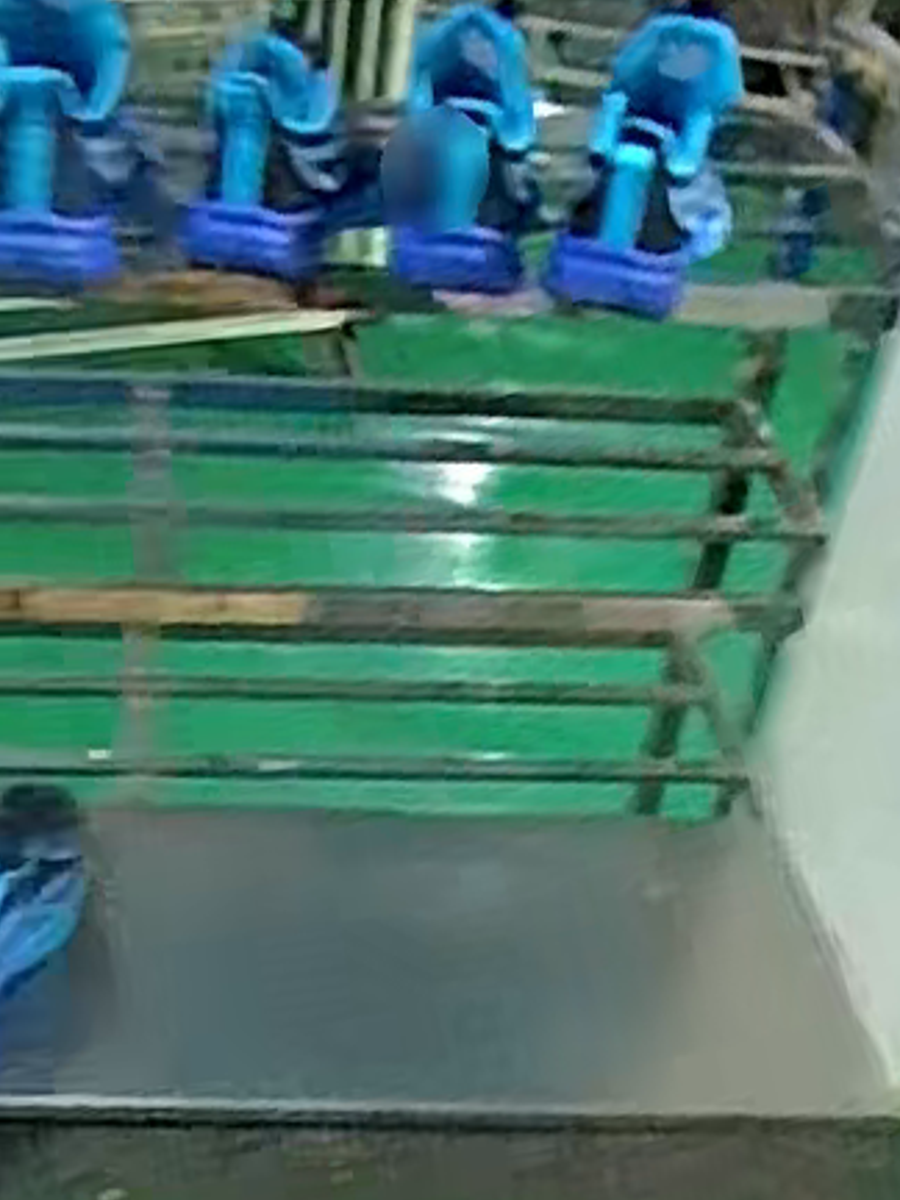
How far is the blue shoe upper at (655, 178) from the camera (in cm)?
92.7
